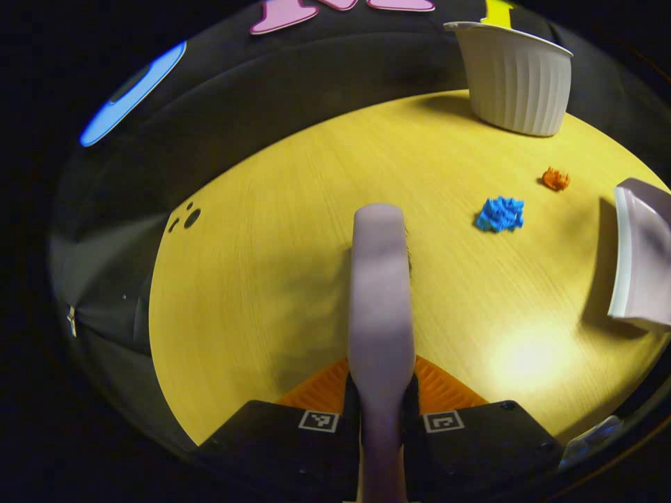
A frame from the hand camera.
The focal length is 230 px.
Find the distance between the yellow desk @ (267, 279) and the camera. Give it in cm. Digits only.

22.4

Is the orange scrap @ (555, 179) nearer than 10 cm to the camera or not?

nope

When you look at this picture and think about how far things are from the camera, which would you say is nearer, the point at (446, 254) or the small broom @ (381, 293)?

small broom @ (381, 293)

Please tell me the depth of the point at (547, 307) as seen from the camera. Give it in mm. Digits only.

112

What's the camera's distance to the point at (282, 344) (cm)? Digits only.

18.4

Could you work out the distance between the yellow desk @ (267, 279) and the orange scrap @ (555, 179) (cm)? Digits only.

35.0

